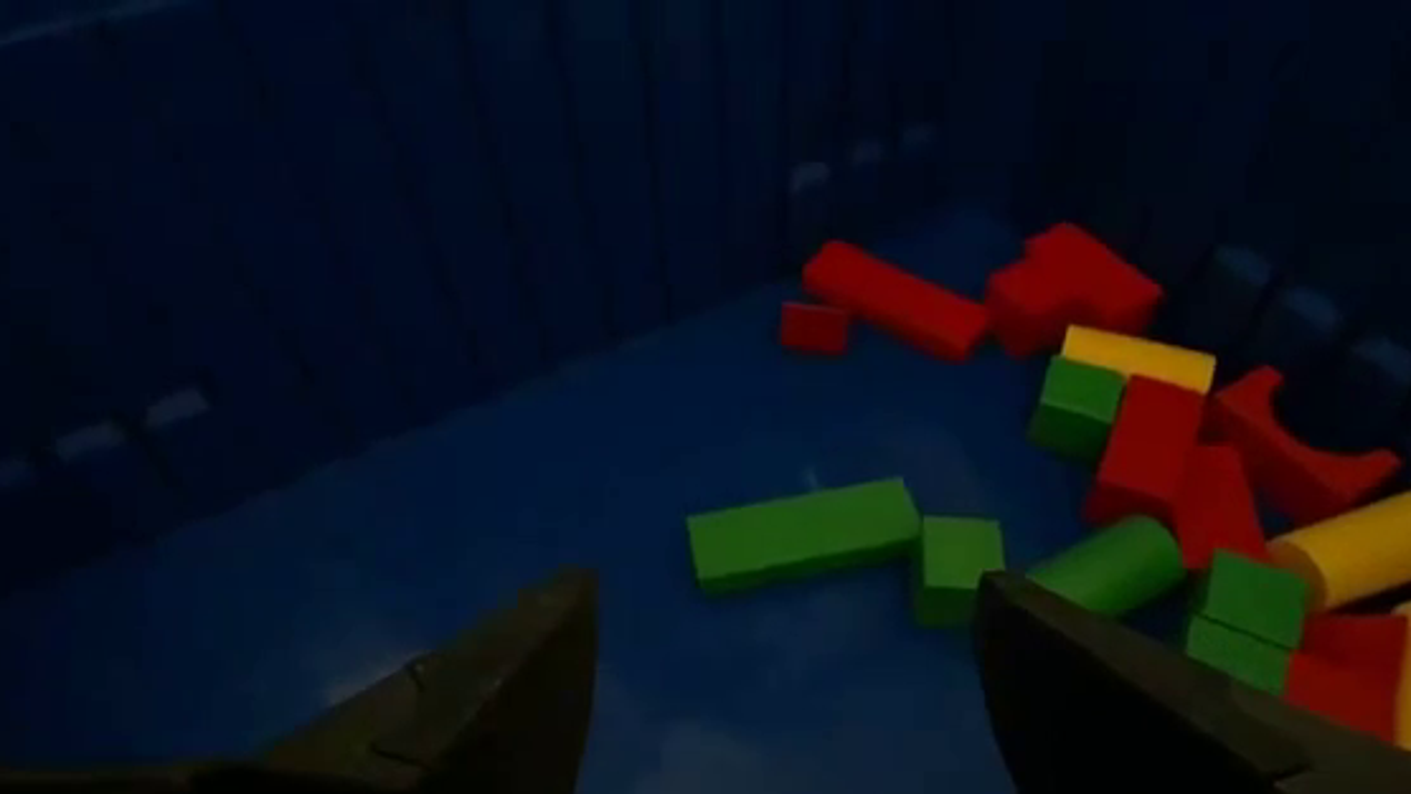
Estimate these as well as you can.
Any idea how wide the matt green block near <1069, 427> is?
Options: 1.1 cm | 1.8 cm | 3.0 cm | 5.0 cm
3.0 cm
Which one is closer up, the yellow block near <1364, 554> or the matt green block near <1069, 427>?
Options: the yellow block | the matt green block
the yellow block
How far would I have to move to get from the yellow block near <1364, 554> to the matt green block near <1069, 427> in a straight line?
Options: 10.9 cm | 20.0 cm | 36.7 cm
10.9 cm
